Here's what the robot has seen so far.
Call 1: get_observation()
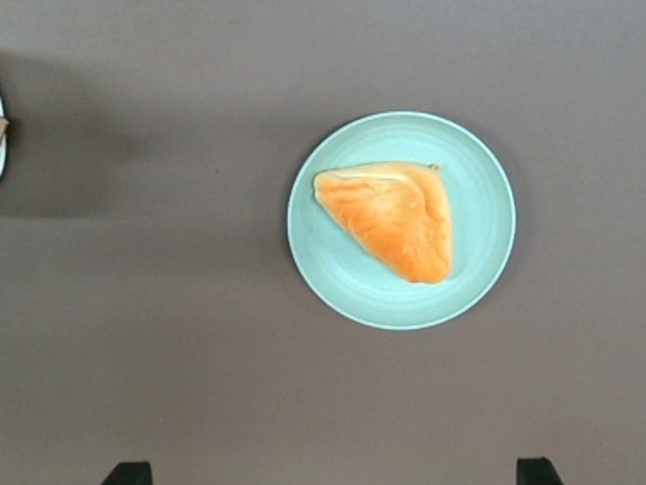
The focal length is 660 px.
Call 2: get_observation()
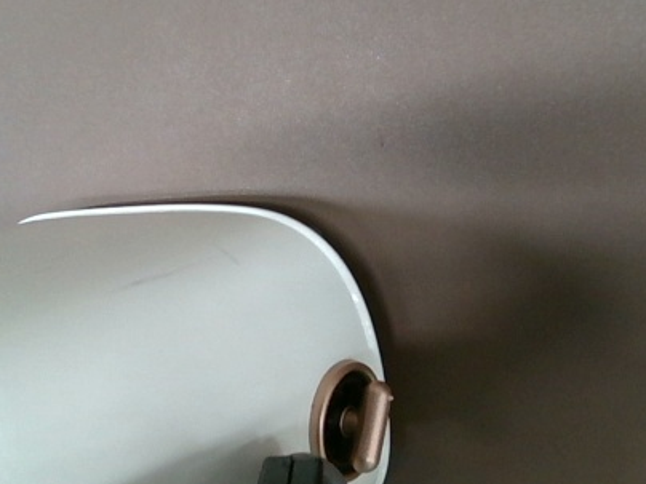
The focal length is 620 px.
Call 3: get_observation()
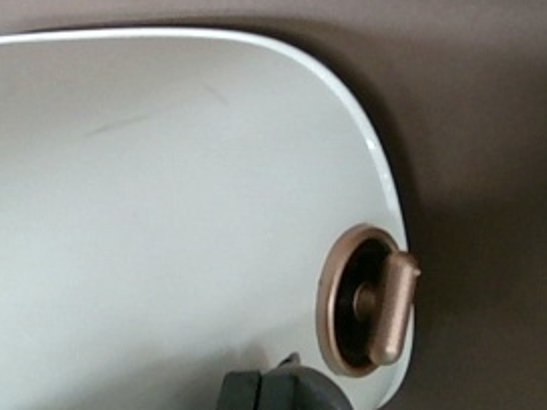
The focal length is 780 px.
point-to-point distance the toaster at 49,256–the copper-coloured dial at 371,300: 9 centimetres.
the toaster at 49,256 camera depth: 15 centimetres.
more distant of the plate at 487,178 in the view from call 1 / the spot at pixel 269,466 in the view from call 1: The spot at pixel 269,466 in the view from call 1.
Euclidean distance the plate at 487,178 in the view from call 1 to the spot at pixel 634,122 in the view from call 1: 14 centimetres.
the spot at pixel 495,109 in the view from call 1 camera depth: 56 centimetres.
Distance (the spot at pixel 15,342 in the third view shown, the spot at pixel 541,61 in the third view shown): 14 centimetres.
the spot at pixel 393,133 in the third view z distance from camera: 23 centimetres.
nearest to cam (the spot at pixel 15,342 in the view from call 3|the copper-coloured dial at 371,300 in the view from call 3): The spot at pixel 15,342 in the view from call 3.
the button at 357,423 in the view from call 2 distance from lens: 19 centimetres.
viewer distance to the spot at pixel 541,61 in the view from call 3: 19 centimetres.
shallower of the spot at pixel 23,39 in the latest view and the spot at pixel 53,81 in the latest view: The spot at pixel 53,81 in the latest view.
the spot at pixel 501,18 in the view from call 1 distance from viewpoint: 53 centimetres.
